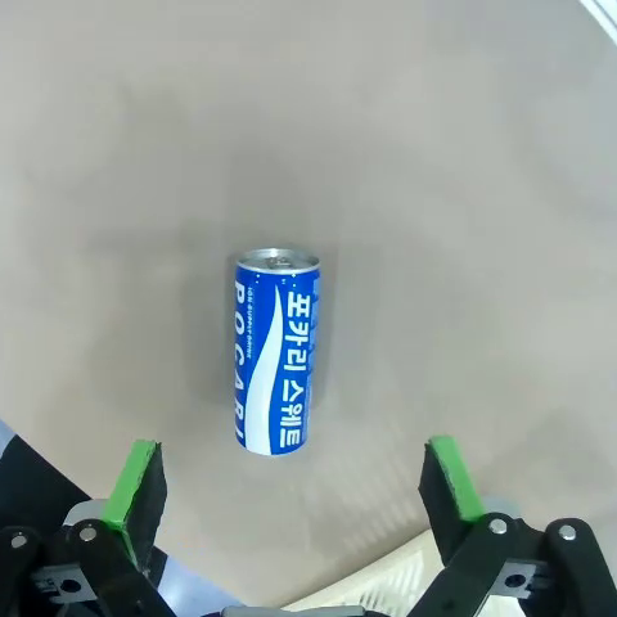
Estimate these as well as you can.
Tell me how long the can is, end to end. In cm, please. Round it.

About 14 centimeters

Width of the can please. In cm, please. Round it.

About 5 centimeters

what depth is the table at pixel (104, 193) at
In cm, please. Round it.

About 31 centimeters

